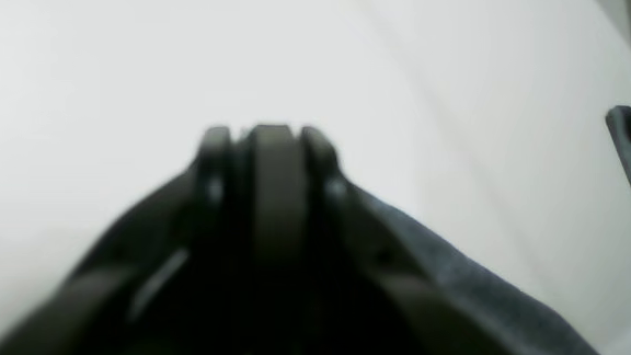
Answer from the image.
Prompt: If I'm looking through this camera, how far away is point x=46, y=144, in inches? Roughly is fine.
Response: 6 in

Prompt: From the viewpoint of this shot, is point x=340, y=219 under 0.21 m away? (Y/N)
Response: Y

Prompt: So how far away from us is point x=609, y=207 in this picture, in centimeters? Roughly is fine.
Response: 46 cm

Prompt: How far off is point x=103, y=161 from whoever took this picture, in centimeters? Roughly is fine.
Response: 16 cm

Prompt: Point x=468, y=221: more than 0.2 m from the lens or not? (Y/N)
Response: Y

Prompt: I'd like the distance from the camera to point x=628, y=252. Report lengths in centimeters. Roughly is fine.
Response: 46 cm

